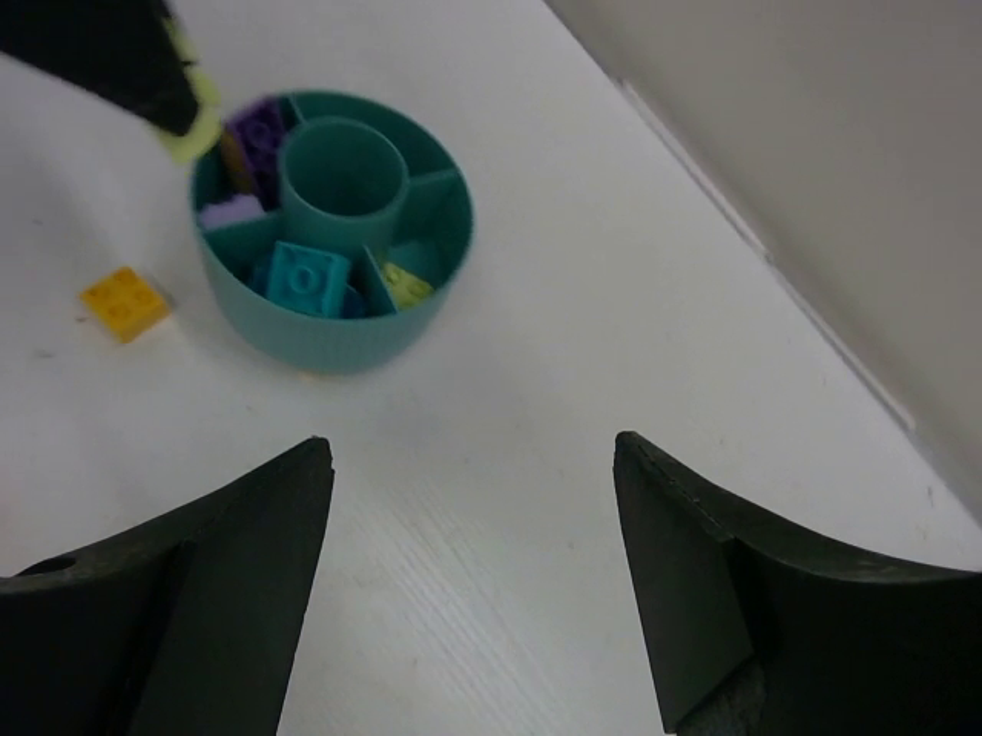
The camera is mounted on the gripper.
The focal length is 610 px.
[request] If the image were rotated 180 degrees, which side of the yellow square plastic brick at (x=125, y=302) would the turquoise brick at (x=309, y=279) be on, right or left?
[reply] Left.
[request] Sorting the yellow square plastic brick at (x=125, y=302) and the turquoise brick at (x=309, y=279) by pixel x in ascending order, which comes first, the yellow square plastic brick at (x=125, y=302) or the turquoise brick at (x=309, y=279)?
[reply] The yellow square plastic brick.
